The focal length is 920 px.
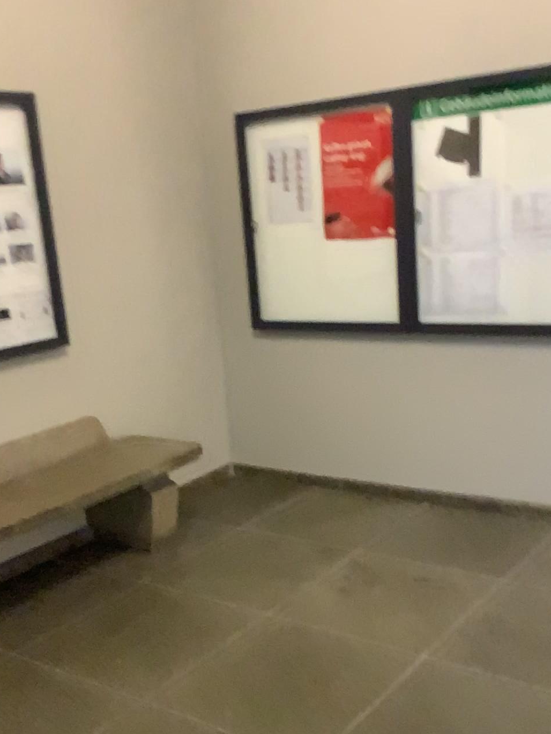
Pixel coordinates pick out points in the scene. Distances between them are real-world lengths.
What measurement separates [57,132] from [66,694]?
8.29ft

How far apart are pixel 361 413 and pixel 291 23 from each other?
6.45ft

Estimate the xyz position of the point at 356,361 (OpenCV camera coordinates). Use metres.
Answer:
(0.42, -0.03, 4.73)

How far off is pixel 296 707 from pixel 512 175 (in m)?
2.46

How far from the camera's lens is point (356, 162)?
4520mm

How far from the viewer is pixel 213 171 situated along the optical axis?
5018mm

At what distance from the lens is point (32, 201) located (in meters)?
4.16

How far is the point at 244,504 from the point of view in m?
4.81

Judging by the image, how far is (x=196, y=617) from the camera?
357 cm

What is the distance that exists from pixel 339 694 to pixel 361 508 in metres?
1.73

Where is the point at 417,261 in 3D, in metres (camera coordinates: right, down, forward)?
(0.67, -0.50, 4.40)

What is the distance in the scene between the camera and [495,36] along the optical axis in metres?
4.00

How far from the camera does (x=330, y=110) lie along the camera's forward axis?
4.55 m

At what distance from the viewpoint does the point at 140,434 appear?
15.7 ft

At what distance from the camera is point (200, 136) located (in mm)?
4974

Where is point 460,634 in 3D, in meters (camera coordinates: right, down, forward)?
(0.66, 0.96, 3.25)
